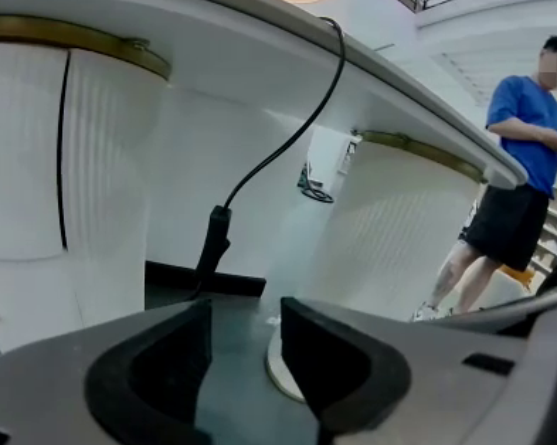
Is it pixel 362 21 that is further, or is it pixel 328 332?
pixel 362 21

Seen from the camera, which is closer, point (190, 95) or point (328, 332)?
point (328, 332)

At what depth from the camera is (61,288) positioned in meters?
0.199

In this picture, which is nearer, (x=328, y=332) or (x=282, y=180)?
(x=328, y=332)

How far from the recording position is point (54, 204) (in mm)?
157

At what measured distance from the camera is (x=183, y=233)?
724 millimetres

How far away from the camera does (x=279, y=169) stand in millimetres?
722

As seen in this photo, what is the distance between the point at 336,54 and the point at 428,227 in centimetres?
33.5

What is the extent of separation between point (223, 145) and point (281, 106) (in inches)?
9.34

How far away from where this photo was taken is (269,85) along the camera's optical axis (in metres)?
0.284

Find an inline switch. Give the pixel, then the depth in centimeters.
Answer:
[210, 241], 15.2 centimeters

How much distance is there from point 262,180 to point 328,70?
0.572 meters

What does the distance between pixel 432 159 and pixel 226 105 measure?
552mm

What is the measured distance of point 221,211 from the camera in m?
0.152

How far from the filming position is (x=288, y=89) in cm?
28.4

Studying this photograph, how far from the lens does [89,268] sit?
0.232 meters

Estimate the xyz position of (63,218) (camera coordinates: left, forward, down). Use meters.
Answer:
(0.242, 0.172, 0.003)

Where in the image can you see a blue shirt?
(532,162)

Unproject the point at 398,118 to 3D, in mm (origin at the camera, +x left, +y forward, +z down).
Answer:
(-153, 236, -124)
